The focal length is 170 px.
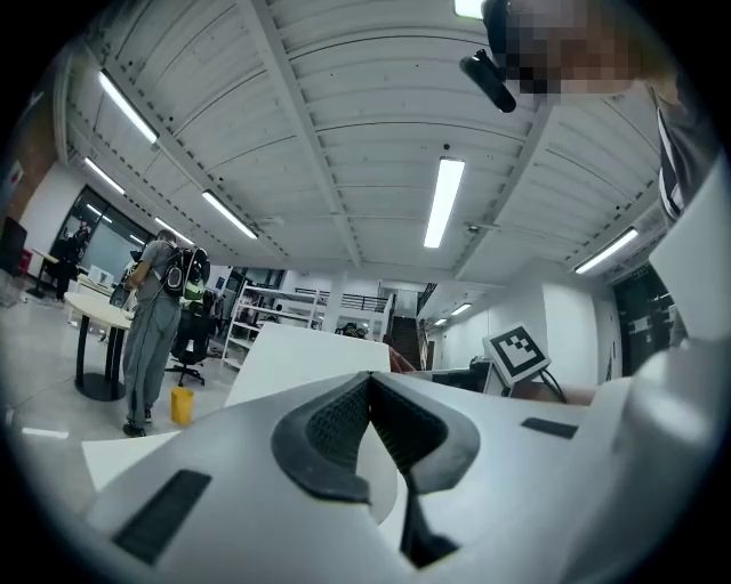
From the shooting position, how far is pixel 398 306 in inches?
244.80

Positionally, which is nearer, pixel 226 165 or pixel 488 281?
pixel 226 165

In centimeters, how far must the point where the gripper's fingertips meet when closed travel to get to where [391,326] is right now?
664.3

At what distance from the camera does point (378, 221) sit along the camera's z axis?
8.195 ft

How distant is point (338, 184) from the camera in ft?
6.376

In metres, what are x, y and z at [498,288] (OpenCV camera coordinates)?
(2.964, -0.025, 3.310)

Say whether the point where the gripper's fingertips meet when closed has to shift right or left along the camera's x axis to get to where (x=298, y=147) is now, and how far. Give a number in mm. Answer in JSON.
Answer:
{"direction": "left", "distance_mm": 747}

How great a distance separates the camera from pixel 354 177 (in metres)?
1.818

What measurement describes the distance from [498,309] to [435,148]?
3438 mm

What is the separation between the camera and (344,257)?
371.3 centimetres

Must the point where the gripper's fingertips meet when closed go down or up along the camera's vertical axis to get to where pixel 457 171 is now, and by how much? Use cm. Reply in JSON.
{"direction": "up", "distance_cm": 98.6}

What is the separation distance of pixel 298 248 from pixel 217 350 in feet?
10.634

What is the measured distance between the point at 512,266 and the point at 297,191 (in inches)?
149.46

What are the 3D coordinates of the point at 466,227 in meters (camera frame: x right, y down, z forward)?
(1.427, -0.879, 2.175)

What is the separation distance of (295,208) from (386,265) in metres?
2.085

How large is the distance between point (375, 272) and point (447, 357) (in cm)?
389.3

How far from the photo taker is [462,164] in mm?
1049

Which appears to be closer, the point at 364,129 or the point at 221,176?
the point at 364,129

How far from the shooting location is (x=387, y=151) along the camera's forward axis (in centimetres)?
144.6

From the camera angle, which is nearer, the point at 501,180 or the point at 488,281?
the point at 501,180

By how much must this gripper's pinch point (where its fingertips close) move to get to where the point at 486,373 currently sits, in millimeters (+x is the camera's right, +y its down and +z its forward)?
(129, 43, 52)

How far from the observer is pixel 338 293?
3.542 metres

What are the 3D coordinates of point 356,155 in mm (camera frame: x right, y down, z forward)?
(-97, -1406, 1543)

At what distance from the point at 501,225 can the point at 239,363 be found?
507.9cm

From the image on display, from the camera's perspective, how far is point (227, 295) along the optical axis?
5.110 m

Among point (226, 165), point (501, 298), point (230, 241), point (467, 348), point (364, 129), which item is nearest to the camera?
point (364, 129)

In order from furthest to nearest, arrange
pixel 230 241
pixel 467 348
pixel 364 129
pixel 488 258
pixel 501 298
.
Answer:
1. pixel 467 348
2. pixel 230 241
3. pixel 501 298
4. pixel 488 258
5. pixel 364 129
